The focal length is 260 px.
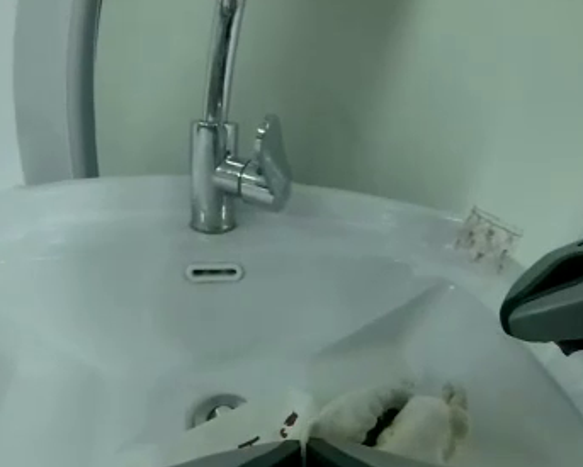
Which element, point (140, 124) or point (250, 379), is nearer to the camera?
point (250, 379)

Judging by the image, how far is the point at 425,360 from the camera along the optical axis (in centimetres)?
28.8

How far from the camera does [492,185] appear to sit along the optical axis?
561 millimetres

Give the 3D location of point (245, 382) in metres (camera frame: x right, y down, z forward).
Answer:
(-0.055, 0.166, 0.253)

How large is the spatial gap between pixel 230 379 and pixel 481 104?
691 millimetres

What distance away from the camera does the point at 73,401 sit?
185mm

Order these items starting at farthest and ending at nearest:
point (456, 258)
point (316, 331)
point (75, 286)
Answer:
point (456, 258)
point (316, 331)
point (75, 286)

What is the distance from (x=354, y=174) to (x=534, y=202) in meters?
0.60

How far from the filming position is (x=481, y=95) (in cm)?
46.5

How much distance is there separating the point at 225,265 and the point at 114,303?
11.8 cm

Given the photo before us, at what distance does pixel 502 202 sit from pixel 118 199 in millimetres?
822

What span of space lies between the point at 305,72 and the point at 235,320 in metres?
0.40

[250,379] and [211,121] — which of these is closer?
[211,121]

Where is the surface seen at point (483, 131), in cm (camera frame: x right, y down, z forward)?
(41.4, -25.2, 49.9)

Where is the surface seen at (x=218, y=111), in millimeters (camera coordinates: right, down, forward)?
(-65, -112, 231)

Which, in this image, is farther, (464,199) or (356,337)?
(464,199)

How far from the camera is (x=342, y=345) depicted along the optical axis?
29.7cm

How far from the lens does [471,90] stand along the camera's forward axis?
46.0cm

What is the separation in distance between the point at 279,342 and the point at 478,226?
0.34 m

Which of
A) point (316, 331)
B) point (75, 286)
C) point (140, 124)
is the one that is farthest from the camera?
point (140, 124)

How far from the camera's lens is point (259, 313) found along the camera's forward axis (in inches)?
10.26

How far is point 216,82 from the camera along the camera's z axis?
0.22 meters

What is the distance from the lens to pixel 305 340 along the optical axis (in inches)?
11.12
